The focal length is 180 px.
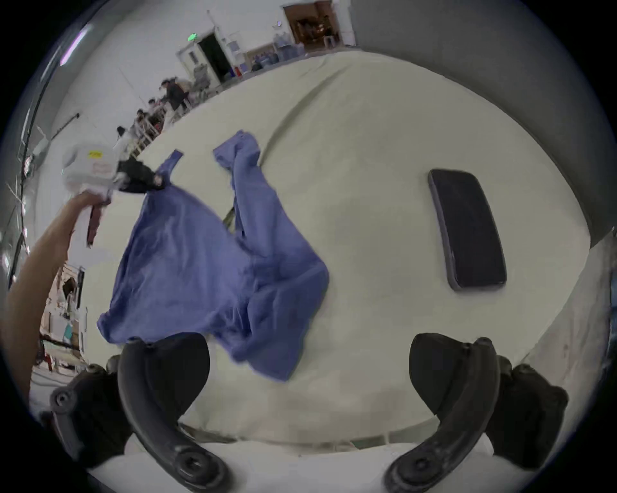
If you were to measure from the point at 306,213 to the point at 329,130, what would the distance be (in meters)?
0.20

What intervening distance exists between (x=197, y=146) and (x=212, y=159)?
7.64 inches

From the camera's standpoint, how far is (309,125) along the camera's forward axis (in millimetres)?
327

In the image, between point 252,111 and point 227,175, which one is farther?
point 252,111

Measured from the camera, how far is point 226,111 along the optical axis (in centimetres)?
59.3

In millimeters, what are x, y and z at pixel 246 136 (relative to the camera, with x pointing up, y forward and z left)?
(273, 383, 152)

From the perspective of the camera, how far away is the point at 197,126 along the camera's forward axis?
0.64 metres

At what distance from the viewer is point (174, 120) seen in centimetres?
295.1

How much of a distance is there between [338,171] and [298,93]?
46.0 centimetres

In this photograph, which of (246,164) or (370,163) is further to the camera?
(246,164)

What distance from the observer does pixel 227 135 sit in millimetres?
431

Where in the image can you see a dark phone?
(467, 231)

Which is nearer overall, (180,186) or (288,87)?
(180,186)

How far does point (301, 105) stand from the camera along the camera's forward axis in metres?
0.40

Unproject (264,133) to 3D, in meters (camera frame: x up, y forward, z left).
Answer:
(0.261, 0.361, 0.101)

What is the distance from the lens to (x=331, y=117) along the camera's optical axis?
32.7cm

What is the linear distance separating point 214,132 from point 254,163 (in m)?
0.36

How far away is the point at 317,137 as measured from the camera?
0.30m
